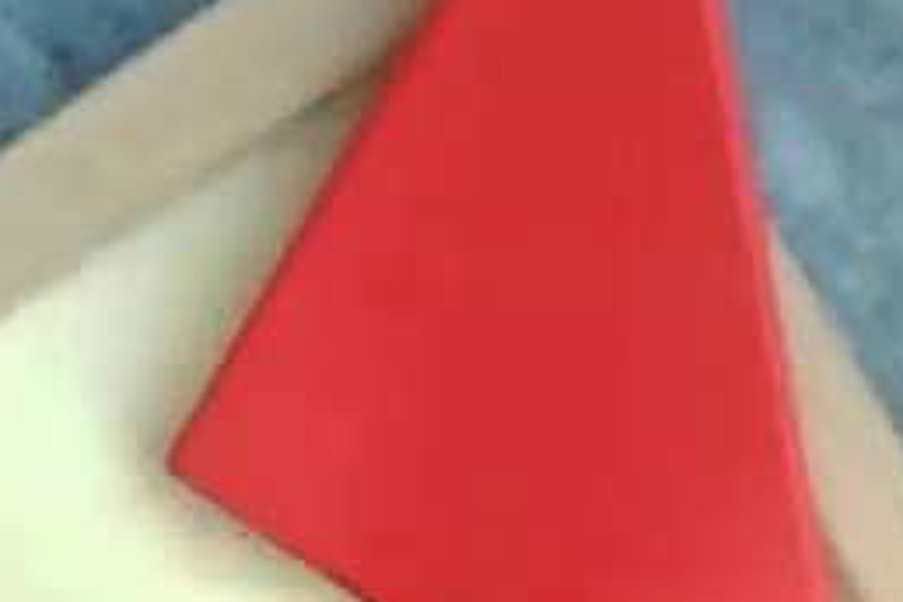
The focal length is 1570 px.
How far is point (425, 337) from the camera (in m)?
0.117
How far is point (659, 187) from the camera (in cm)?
11.0
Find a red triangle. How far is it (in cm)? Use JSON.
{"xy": [495, 397], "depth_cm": 11.7}
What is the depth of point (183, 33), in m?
0.117
